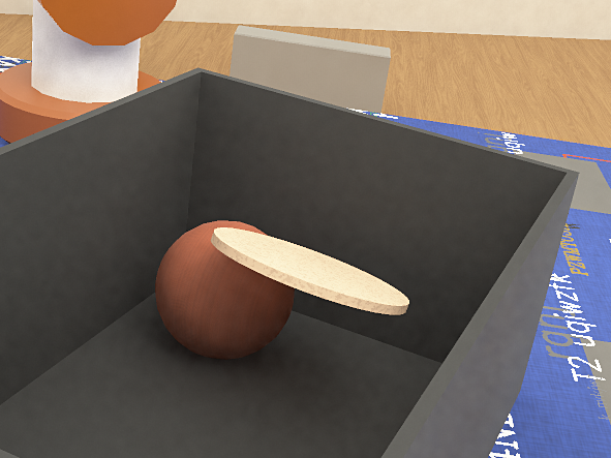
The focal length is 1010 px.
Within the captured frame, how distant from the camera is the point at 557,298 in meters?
0.606

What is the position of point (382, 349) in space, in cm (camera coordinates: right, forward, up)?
(3.9, 52.0, -6.2)

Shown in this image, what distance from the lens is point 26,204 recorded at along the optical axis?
1.349ft

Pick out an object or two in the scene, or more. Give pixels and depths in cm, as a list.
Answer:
- coaster [309, 271]: 41.6 cm
- ball [218, 298]: 45.3 cm

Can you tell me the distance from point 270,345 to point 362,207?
8.4 cm

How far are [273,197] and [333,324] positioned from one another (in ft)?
0.245

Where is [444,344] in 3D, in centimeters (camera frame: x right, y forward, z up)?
(7.0, 51.2, -5.9)

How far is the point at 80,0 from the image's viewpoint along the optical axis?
650 mm

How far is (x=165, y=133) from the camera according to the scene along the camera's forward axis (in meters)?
0.501

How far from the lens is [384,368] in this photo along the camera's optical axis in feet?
1.654

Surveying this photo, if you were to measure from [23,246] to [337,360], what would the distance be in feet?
0.556

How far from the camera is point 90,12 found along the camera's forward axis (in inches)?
25.85

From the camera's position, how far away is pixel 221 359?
0.492 m

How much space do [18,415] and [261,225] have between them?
0.536 ft

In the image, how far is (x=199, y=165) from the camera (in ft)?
1.761
